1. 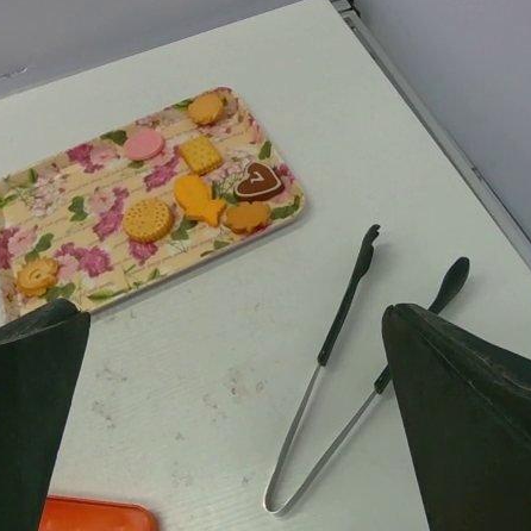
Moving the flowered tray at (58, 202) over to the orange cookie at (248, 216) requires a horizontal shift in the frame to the right.
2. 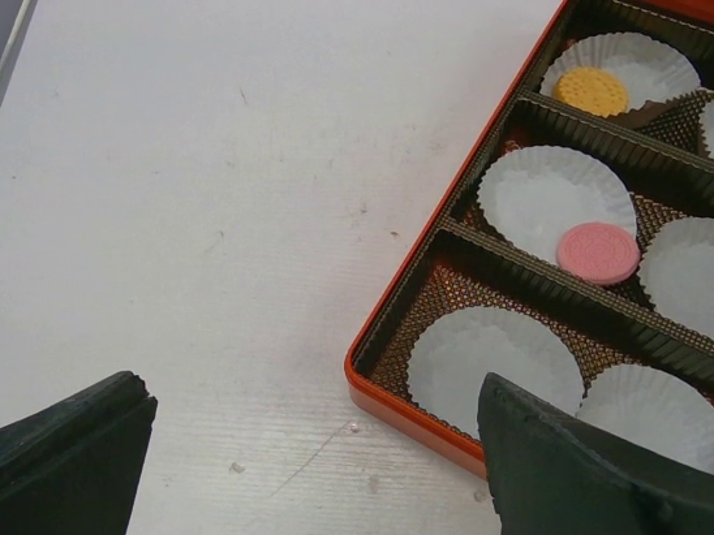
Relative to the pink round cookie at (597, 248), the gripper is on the left.
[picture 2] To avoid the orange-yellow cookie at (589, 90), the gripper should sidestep left.
